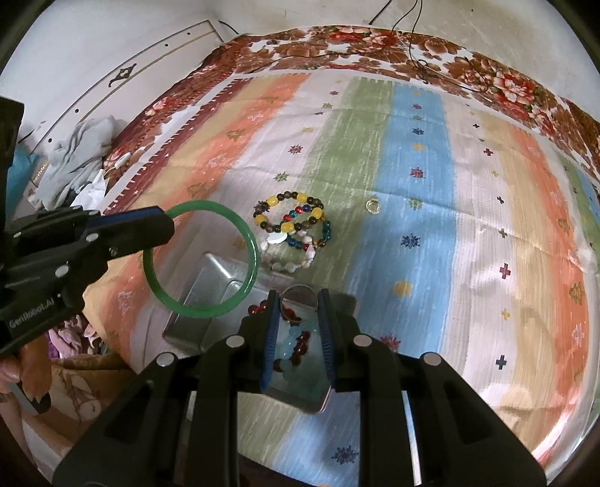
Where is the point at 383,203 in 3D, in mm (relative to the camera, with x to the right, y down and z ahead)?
(106, -50, 278)

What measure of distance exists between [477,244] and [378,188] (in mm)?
154

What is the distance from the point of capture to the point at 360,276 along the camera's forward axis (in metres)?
0.238

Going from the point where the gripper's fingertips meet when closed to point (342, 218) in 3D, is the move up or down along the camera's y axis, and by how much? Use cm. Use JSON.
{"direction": "up", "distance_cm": 6.6}

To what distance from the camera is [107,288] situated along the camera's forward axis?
0.861 ft

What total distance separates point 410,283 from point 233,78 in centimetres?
77.6

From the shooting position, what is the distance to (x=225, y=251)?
27.4cm

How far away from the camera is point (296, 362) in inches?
7.83

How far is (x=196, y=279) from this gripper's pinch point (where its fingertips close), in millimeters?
116

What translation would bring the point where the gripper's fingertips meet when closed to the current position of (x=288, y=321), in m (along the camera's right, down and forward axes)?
(-0.013, 0.041, 0.089)

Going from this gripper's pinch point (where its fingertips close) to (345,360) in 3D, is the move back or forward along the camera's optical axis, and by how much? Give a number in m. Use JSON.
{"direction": "back", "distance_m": 0.057}

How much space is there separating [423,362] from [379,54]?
864mm

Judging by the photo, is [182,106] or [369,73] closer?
[369,73]

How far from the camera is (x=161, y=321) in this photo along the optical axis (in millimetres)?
230

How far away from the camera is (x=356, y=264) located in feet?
0.807

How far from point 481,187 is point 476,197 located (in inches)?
1.02

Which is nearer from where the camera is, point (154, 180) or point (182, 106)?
point (154, 180)

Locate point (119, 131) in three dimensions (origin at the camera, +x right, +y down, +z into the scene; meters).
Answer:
(-0.665, -0.409, 0.579)

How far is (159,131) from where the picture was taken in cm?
49.5

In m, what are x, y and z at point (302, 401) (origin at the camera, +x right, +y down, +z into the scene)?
(0.002, 0.146, 0.176)

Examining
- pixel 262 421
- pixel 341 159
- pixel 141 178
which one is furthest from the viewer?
pixel 141 178

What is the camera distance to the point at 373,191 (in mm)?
290

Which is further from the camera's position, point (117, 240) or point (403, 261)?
point (403, 261)

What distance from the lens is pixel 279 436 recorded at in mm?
161

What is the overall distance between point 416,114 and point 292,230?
1.192 feet

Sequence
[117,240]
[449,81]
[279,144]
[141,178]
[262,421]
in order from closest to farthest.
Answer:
[117,240] → [262,421] → [279,144] → [141,178] → [449,81]

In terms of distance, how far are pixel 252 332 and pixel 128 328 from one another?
0.873ft
